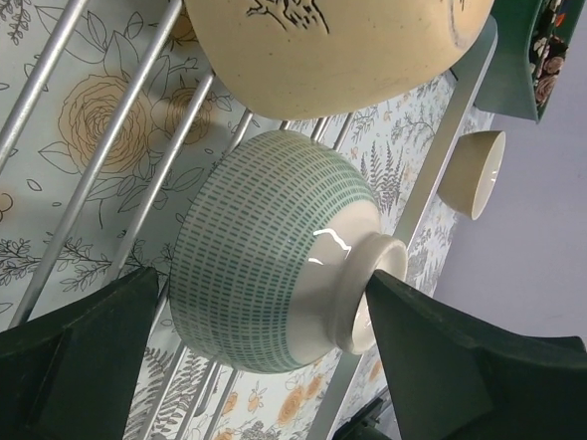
Prompt: Is the beige bowl located at column 469, row 178 left or right of the fingertips from this viewpoint?
Response: right

Prompt: Should the gripper translate right or left in the image frame to increase separation from the rack located at column 474, row 64?
Response: left

Prompt: Toward the beige bowl located at column 469, row 178, does the rack located at column 474, row 64 need to move up or down in the image?
Response: down

Prompt: The rack located at column 474, row 64 stays put while the beige bowl located at column 469, row 178 is moved to it. Is that move closer to the camera or farther from the camera?
Response: closer

